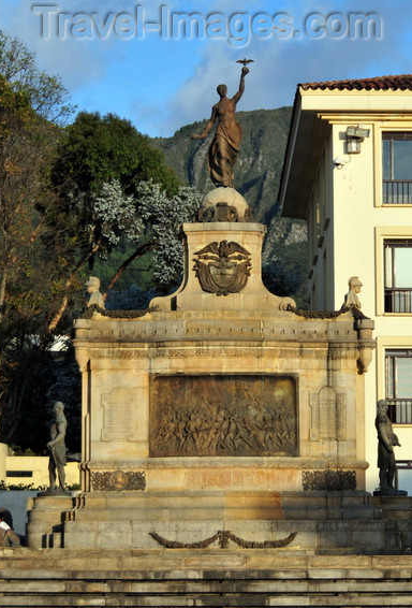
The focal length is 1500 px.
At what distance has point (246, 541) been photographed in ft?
104

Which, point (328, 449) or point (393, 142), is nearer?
point (328, 449)

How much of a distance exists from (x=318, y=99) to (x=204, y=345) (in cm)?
1472

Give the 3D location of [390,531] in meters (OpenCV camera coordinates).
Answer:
(4.01, 4.95, 32.63)

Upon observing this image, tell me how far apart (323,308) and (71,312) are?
480 inches

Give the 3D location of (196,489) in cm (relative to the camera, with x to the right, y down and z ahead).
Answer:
(-20, 408, 3302)

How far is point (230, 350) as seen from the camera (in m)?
33.5

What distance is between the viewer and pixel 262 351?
33562 millimetres

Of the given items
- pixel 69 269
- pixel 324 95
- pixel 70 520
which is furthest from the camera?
pixel 69 269

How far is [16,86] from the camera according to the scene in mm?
52920

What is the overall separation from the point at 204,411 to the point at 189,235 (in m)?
4.36

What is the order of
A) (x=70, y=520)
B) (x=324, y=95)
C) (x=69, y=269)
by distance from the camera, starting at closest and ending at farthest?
(x=70, y=520) → (x=324, y=95) → (x=69, y=269)

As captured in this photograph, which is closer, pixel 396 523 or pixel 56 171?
pixel 396 523

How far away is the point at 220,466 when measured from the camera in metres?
33.1

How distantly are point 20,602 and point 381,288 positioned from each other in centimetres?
2335

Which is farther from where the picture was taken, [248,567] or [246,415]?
[246,415]

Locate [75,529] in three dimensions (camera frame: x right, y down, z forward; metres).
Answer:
(-2.81, 4.84, 32.28)

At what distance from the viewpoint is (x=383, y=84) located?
1821 inches

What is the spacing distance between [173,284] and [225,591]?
36121mm

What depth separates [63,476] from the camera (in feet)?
112

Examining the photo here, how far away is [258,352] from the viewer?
33532mm

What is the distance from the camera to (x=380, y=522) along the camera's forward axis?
32.4 m

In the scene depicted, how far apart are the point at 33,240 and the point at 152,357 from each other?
20.1 metres
